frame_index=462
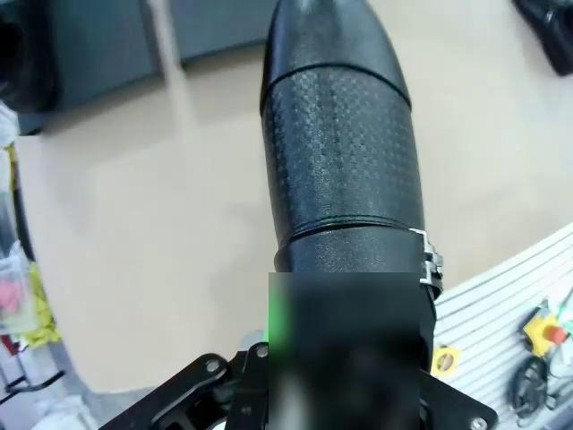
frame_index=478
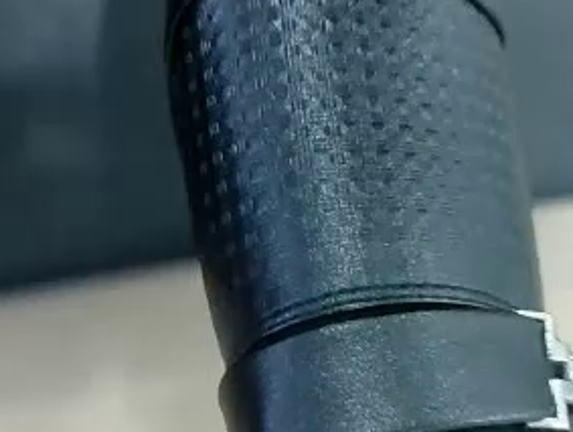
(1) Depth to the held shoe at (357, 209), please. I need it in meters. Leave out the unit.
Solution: 0.123
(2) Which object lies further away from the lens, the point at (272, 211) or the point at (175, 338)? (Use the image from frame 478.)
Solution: point at (175, 338)
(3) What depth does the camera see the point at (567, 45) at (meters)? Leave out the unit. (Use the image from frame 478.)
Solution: 0.358
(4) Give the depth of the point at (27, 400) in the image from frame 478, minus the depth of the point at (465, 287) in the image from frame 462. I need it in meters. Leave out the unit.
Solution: -0.199
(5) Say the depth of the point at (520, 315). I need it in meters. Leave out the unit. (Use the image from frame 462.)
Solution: 0.569
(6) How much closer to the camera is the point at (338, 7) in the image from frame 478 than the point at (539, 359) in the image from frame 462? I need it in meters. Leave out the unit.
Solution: 0.420
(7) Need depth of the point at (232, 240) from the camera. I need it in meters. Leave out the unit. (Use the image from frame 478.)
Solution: 0.133
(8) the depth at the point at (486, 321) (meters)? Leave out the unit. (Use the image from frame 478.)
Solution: 0.118
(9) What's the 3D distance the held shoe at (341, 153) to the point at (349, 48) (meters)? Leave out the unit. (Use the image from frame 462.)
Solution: 0.050
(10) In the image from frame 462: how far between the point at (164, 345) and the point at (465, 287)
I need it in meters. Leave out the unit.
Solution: 0.533
